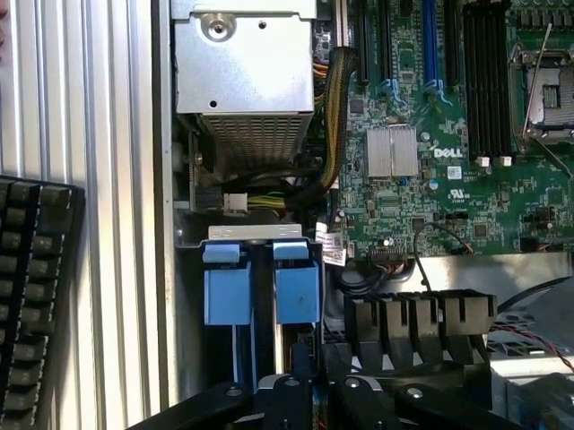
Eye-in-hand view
What's the depth of the keyboard at pixel column 36, row 296 in this frame (cm)? Answer in a sentence.
I'd estimate 27.6 centimetres.
What's the range from the camera to point column 37, row 330 (cm)? Tell me briefly.
About 28.5 centimetres.
how far is it point column 379, row 38 to the keyboard at pixel column 36, row 296
Give it in cm. Tell me briefly.
Best guess: 35.9 centimetres.
distance camera point column 335, row 253
Give it in cm. Tell me briefly.
Roughly 24.7 centimetres from the viewpoint.
Can you tell if point column 247, row 336 is more than 36 centimetres away from the camera? Return a boolean.
false
Work out how far point column 379, row 38 is from the camera's viewpoint. Give it in cm. Answer in a sentence.
It's 31.1 centimetres away.
Report the depth value at point column 342, row 228. Give it in cm. Tell me briefly.
About 30.5 centimetres from the camera.
